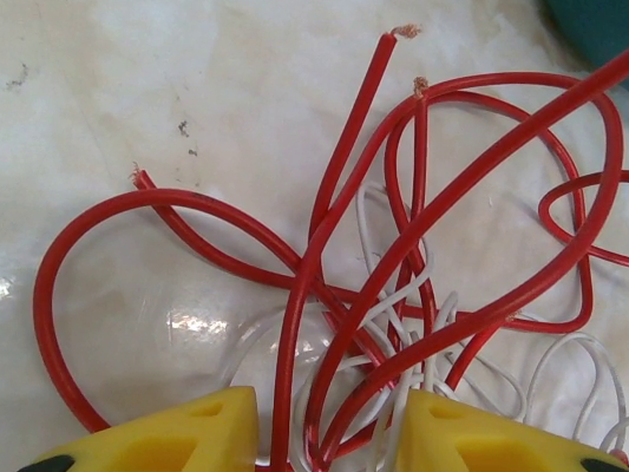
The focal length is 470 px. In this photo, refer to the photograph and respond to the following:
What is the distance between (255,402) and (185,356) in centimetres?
2.2

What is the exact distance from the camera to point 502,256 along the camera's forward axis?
0.144 m

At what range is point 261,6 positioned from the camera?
0.402 ft

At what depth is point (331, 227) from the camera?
108 mm

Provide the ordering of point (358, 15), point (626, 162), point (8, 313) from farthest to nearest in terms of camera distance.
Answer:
point (626, 162)
point (358, 15)
point (8, 313)

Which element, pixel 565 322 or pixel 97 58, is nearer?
pixel 97 58

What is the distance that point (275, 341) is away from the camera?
0.111 metres

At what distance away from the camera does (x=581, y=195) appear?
159 millimetres

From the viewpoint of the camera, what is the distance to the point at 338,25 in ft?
0.432

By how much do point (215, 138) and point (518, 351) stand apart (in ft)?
0.357

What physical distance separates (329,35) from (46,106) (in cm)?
7.4

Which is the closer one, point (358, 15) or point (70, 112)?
point (70, 112)

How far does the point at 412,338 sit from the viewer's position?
0.392 feet

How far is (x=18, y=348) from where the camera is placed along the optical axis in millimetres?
90

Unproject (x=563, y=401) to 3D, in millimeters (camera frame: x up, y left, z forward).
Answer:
(-53, -80, 146)

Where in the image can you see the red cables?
(41,301)

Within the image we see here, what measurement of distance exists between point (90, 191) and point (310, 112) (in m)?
0.058

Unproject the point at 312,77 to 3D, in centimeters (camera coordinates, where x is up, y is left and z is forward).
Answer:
(4.3, 0.1, 12.6)
